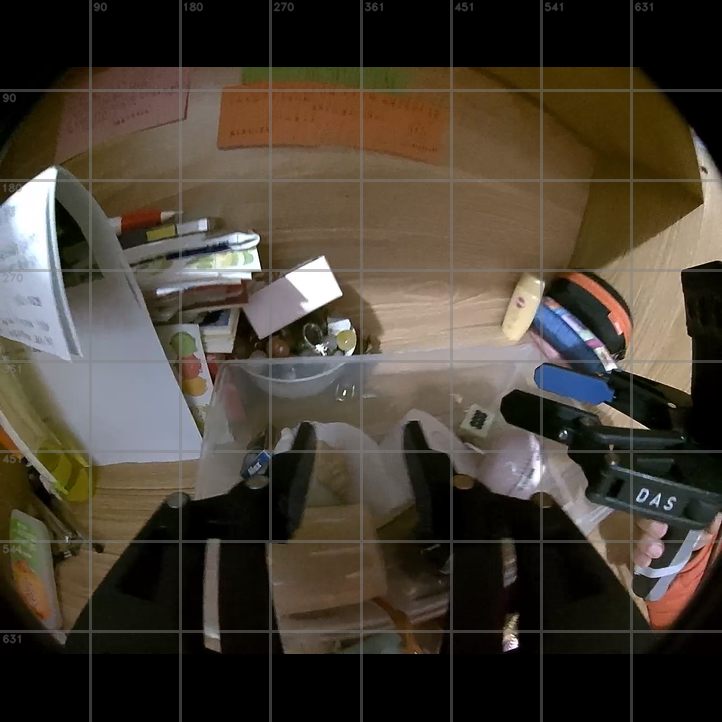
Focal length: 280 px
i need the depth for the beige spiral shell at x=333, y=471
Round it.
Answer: Roughly 15 centimetres.
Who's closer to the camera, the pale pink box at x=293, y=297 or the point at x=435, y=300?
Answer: The nearer one is the pale pink box at x=293, y=297.
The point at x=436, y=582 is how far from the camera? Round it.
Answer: Depth: 13 centimetres.
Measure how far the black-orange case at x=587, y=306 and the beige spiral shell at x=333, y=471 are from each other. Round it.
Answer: They're about 40 centimetres apart.
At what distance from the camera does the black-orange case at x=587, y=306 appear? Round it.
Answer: That's 29 centimetres.
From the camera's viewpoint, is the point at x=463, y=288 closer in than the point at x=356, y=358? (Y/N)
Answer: N
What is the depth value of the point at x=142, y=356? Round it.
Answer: The depth is 12 centimetres.
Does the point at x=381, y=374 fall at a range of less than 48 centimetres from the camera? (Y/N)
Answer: Y
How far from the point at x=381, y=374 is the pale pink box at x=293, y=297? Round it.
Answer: Approximately 9 centimetres.
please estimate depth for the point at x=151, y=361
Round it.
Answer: Roughly 12 centimetres.
